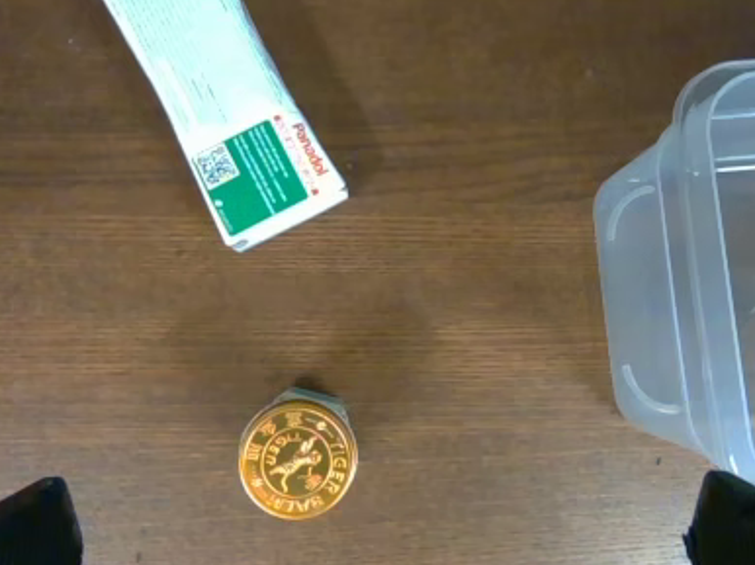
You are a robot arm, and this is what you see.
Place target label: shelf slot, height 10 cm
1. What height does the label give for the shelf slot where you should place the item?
The label gives a height of 10 cm.
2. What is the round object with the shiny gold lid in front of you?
It is a small jar of Tiger Balm.
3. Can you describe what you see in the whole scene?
I see a dark brown wooden surface with a white and green Panadol box at the top left and a small gold-lidded jar below it. A clear plastic container is partly in view on the right. Dark gripper tips show at the bottom corners.
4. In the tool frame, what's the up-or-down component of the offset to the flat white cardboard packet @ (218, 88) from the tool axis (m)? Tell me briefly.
Nudge it 0.033 m up.
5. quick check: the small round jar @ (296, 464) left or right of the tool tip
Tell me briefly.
left
